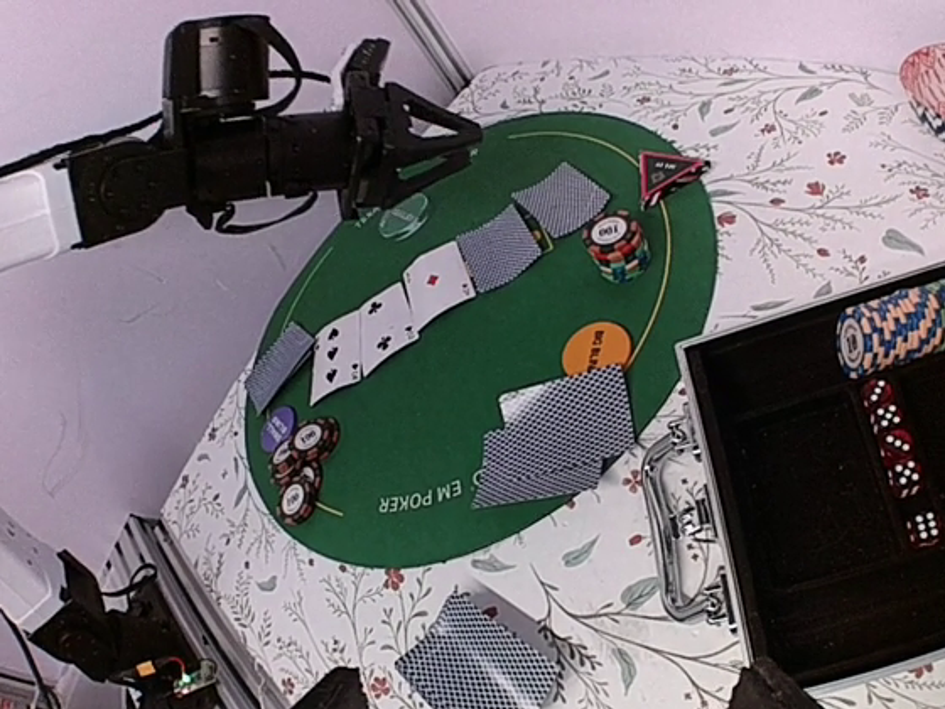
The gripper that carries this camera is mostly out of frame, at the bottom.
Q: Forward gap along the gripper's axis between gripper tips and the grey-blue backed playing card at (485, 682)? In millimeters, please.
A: Around 142 mm forward.
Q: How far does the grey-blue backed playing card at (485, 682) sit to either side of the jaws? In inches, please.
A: Maybe 1.3 in to the left.
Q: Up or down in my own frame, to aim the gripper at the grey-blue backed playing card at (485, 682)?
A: The gripper should go down.
